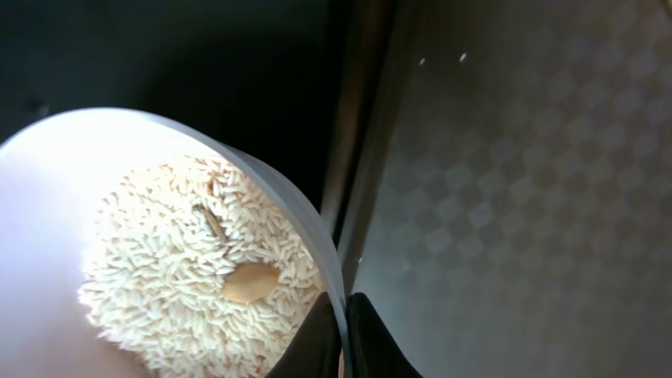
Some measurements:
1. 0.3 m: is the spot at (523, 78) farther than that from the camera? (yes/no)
no
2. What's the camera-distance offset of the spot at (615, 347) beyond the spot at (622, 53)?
0.034 m
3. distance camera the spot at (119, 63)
0.151 m
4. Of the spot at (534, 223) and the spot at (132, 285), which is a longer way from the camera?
the spot at (534, 223)
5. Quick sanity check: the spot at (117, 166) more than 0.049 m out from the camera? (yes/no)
yes
